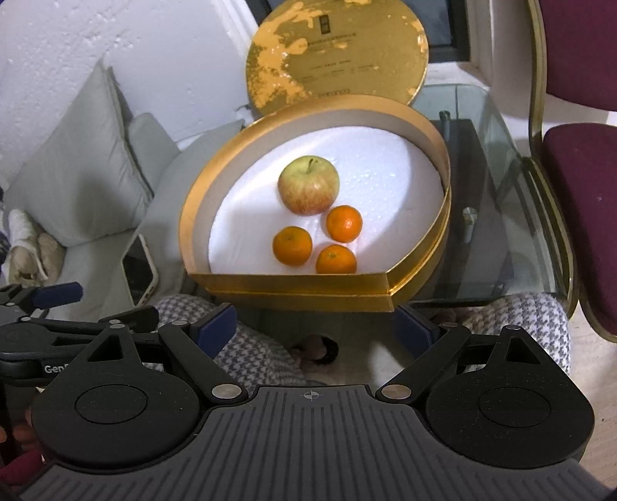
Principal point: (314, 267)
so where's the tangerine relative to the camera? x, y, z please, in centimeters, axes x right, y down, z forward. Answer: (-2.7, -0.7, 32.6)
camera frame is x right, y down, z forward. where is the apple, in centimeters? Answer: (-0.7, -7.6, 32.3)
